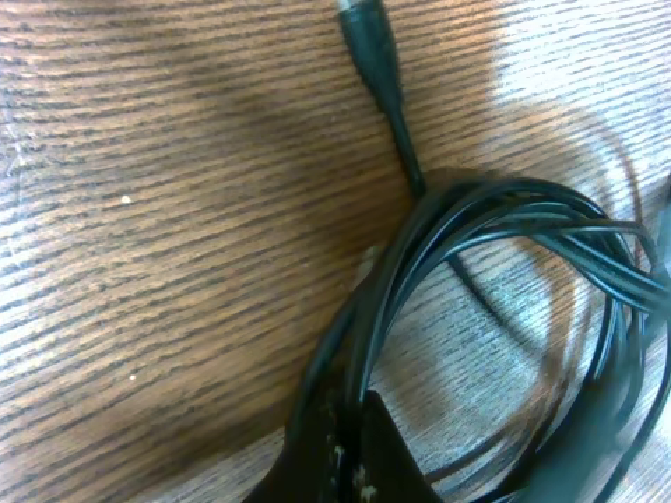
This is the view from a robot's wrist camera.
### What's the 3D distance the spot at (32, 246) to the spot at (343, 21) (centimetres)?
Measured point to point, the spot at (32, 246) and the spot at (343, 21) are 7.3 cm apart.

### Tell me the depth offset from the spot at (32, 246) to the spot at (513, 320). Answer in centimetres.
The spot at (513, 320) is more remote from the camera than the spot at (32, 246) by 5.5 cm.

### depth of the spot at (60, 126)
Answer in centimetres.
The range from the camera to the spot at (60, 126) is 7.6 cm.

